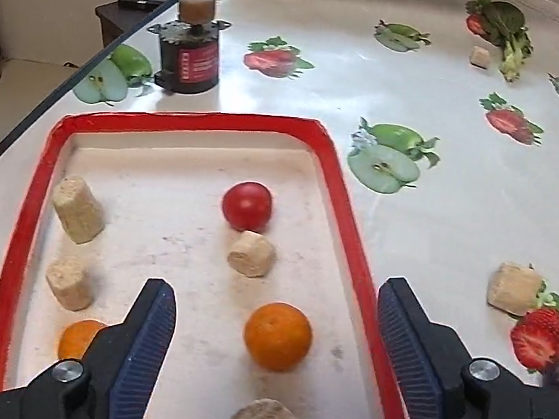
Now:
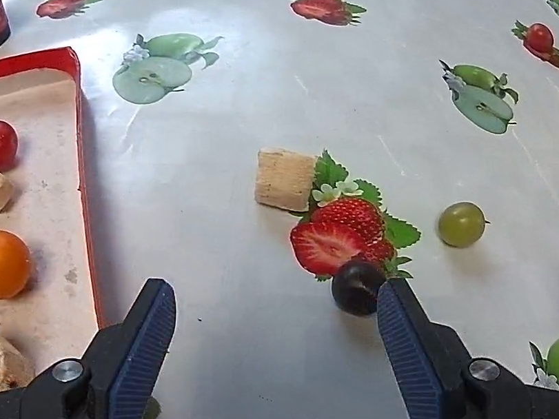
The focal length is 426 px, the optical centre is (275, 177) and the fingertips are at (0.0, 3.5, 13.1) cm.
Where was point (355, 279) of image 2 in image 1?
out of view
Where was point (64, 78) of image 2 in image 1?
[302, 148]
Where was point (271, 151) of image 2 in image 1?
[511, 265]
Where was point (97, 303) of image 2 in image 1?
[381, 386]
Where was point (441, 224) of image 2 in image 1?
out of view
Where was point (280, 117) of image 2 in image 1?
[496, 228]
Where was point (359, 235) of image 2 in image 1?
[554, 339]
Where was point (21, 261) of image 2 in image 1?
[308, 338]
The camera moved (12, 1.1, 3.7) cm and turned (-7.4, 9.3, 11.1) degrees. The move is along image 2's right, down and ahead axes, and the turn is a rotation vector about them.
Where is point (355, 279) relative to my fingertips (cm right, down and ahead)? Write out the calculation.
Same point in image 1: out of view, so can't triangulate
Estimated depth ≈ 19.3 cm
Right of the camera ≈ 3.8 cm
Down from the camera ≈ 4.8 cm
From the fingertips = (right, down, depth) - fingertips = (3.8, 4.8, 19.3) - (0.0, 3.5, 13.1) = (3.8, 1.3, 6.2) cm
Between the fingers? no
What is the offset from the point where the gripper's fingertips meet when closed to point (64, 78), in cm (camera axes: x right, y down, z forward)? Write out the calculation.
Same point in image 1: (302, 148)
Lens distortion: too large to triangulate
Estimated depth ≈ 29.1 cm
Right of the camera ≈ -16.1 cm
Down from the camera ≈ -7.6 cm
From the fingertips = (right, down, depth) - fingertips = (-16.1, -7.6, 29.1) - (0.0, 3.5, 13.1) = (-16.1, -11.1, 16.0) cm
Between the fingers? no
